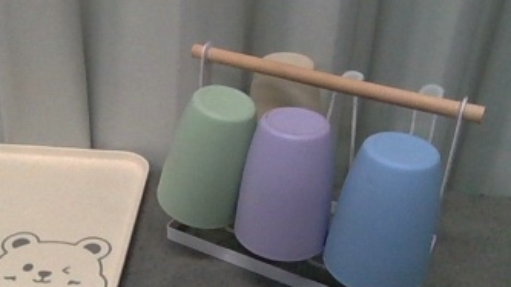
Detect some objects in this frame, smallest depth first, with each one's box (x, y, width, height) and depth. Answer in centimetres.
1. pastel plastic cup: [235, 107, 100, 154]; 46.5 cm
2. pastel plastic cup: [157, 84, 99, 145]; 50.8 cm
3. pastel plastic cup: [249, 52, 72, 66]; 56.8 cm

